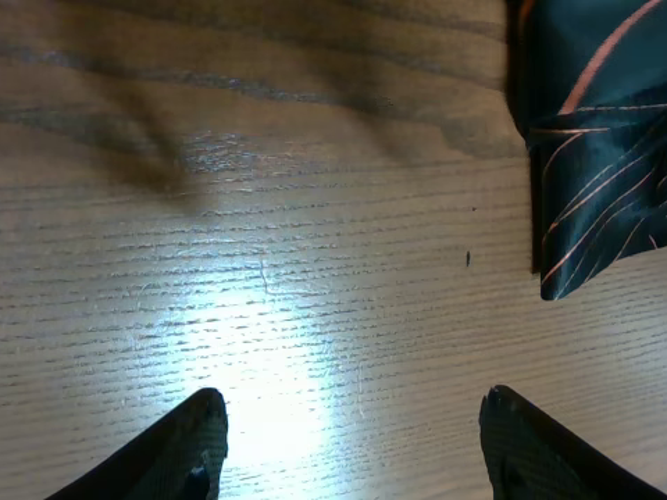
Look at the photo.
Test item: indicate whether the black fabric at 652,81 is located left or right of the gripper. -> Looks like right.
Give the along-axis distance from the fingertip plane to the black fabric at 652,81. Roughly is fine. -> Roughly 9 cm.
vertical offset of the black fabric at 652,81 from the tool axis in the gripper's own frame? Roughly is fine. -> Move 6 cm up.
